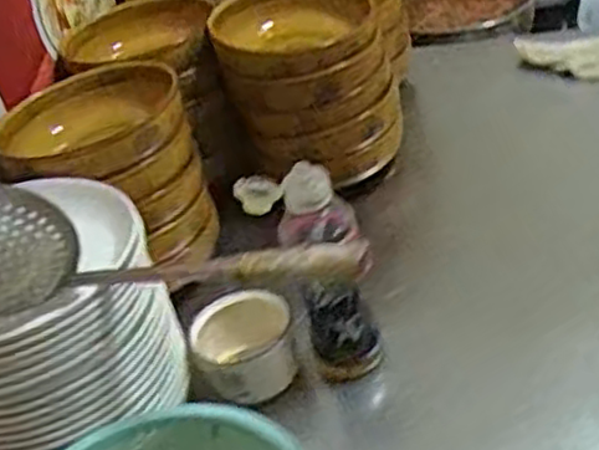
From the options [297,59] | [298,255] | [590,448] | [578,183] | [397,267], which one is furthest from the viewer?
[578,183]

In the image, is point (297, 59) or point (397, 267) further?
point (397, 267)

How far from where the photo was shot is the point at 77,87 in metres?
1.011

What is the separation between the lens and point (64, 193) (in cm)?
83.6

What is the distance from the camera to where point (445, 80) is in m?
1.337

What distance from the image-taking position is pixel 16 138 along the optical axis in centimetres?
99.3

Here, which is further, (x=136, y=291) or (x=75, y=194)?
(x=75, y=194)

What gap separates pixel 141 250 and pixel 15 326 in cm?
11.5

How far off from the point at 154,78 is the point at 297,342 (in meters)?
0.357

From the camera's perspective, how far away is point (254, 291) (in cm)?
85.1

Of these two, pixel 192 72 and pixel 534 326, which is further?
pixel 192 72

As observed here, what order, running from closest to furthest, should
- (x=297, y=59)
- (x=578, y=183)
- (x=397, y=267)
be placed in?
1. (x=297, y=59)
2. (x=397, y=267)
3. (x=578, y=183)

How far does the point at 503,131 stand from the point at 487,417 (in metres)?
0.614

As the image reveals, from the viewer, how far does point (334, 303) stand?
31.05 inches

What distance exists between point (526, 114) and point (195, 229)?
57.3cm

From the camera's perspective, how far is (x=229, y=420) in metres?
0.719

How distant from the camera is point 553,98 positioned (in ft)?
4.053

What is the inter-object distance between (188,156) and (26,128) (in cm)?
20.8

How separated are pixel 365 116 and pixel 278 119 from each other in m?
0.104

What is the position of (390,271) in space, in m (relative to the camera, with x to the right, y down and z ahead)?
(0.117, 0.059, 1.092)

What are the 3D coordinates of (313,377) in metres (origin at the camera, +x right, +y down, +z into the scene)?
(0.014, 0.146, 0.836)

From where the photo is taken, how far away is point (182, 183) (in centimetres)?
92.3

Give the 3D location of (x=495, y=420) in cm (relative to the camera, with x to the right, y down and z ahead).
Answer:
(17.8, 17.7, 77.7)
